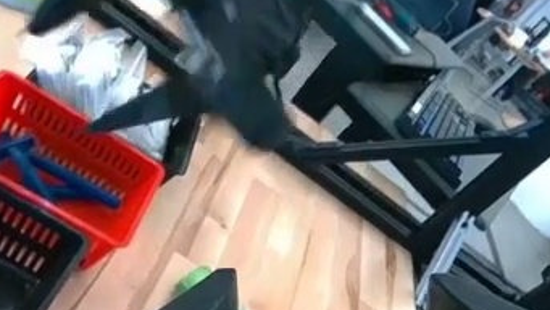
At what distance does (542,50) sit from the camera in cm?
382.5

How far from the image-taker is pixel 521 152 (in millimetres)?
677

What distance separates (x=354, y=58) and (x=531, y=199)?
3.66 meters

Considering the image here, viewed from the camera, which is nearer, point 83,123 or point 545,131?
point 83,123

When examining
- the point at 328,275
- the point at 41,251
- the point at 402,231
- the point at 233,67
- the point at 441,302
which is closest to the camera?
the point at 441,302

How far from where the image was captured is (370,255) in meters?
0.70

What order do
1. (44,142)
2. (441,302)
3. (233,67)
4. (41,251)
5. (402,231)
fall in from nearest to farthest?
1. (441,302)
2. (233,67)
3. (41,251)
4. (44,142)
5. (402,231)

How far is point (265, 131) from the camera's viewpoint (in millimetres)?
271

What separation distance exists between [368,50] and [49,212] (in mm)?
714

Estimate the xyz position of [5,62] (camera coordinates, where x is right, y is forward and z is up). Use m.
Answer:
(-0.266, 0.529, 0.091)

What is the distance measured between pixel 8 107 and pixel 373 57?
65.9 centimetres

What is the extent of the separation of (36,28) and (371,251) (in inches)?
20.64

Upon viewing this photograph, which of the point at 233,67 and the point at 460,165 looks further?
the point at 460,165

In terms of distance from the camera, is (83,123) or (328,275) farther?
(328,275)

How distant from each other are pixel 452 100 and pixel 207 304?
114.1 centimetres

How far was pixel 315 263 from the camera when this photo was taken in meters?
0.61

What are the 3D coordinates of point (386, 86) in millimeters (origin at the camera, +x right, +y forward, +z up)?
(220, 1044, 134)

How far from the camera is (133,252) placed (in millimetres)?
453

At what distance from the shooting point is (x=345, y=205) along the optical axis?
2.483ft

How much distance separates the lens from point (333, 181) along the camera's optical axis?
747 mm

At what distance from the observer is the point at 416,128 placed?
0.91 meters

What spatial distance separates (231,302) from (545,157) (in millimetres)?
674

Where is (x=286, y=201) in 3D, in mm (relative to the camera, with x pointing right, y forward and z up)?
(15, 664, -59)
